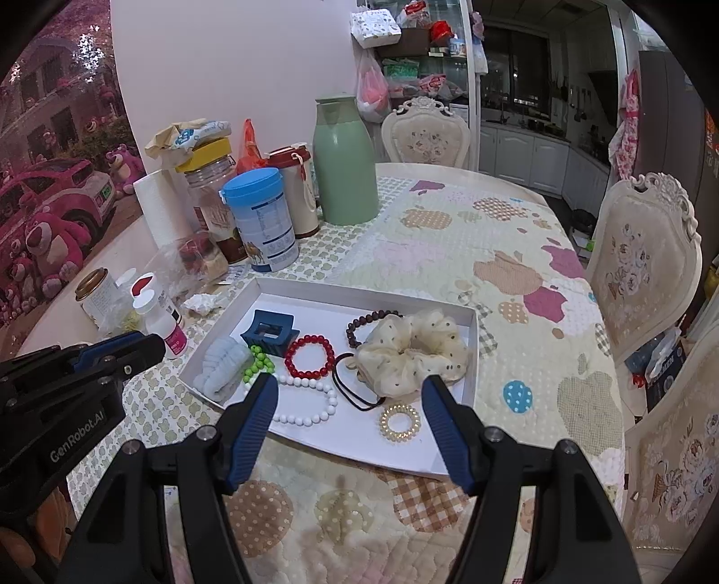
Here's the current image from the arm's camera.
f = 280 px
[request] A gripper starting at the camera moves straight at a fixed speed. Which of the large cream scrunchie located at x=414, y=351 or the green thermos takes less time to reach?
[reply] the large cream scrunchie
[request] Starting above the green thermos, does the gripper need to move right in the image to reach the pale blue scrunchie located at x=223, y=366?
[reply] no
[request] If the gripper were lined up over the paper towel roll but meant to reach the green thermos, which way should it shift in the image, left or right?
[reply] right
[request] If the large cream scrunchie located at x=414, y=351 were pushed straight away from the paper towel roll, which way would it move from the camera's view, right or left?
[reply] right
